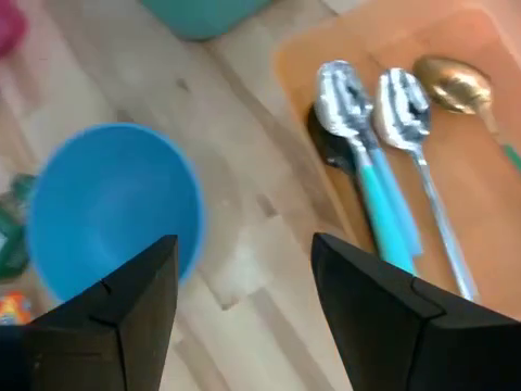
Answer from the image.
### Ranking the objects by how close they appear to the image's bottom edge, closest first, does the thin metal utensil near (403,110) rank above the thin metal handle near (464,277)?
no

### If objects were handed over in order from the top of the image to the bottom, which of the thin metal utensil near (403,110) or the thin metal handle near (464,277) would be handed over last?
the thin metal handle

### If the thin metal utensil near (403,110) were knocked straight sideways toward the closer of the photo's left and right edges, which edge would it head for, left or right?
right

### Which border of the image, right or left, is farther from the thin metal handle near (464,277)?
left

